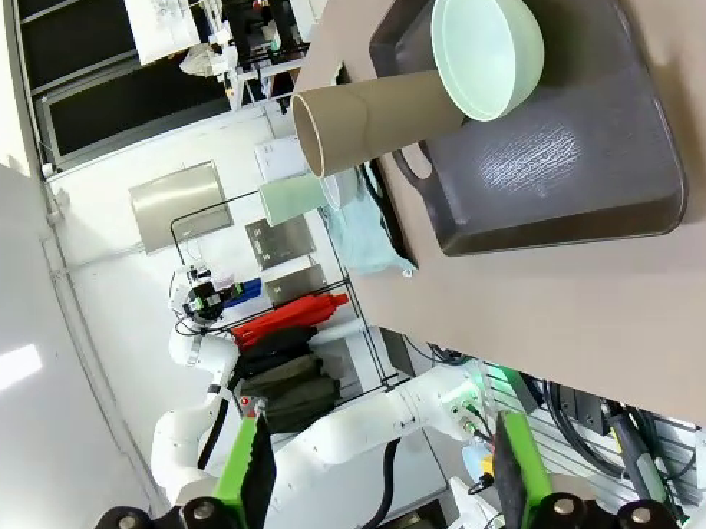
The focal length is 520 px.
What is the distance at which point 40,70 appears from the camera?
12.981 feet

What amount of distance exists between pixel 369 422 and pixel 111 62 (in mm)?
4361

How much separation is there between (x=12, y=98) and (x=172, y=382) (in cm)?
286.8

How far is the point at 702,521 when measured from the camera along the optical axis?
1.283 feet

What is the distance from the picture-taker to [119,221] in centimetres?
424.7

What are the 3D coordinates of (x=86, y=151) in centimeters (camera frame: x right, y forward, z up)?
(-238.9, 419.8, 103.7)

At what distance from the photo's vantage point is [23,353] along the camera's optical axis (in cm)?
292.4

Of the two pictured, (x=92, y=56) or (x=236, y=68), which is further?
(x=92, y=56)

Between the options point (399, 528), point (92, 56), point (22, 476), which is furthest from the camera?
point (399, 528)

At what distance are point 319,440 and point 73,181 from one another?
13.573ft

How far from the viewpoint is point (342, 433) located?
3.305 feet

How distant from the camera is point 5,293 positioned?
9.692ft

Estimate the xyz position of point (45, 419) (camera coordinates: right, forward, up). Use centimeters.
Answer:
(-200.2, 285.8, -96.8)

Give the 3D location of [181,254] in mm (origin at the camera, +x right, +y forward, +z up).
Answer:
(-1489, 4364, 97)

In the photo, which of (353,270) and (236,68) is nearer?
(353,270)

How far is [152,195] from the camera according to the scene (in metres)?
4.309

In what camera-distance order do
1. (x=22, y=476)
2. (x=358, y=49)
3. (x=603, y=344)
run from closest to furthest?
1. (x=603, y=344)
2. (x=358, y=49)
3. (x=22, y=476)

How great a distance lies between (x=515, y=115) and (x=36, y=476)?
3.151 metres

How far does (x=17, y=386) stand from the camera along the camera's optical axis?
8.832 ft

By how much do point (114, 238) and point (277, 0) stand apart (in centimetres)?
246.9

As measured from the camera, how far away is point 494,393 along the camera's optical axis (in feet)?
3.439

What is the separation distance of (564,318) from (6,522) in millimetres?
2713
